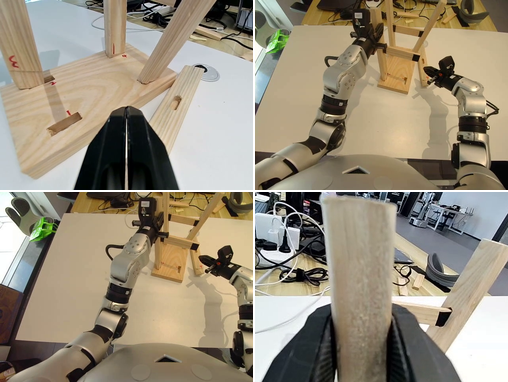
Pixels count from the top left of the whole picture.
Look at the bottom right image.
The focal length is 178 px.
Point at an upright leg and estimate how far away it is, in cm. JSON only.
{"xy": [358, 273], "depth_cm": 6.5}
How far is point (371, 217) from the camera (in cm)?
6.1
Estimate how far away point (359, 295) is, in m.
0.067
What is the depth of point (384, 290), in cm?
6.8
